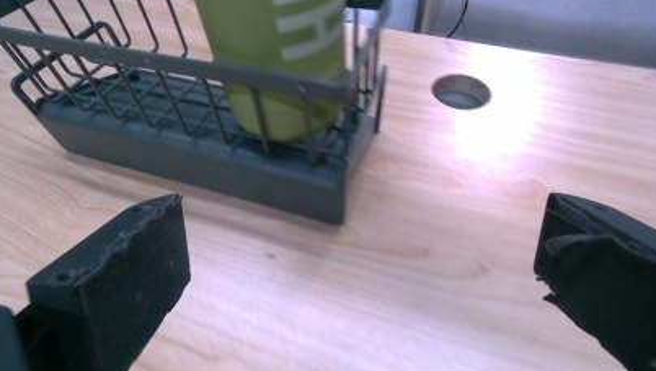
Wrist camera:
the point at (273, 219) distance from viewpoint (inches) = 9.1
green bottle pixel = (271, 61)
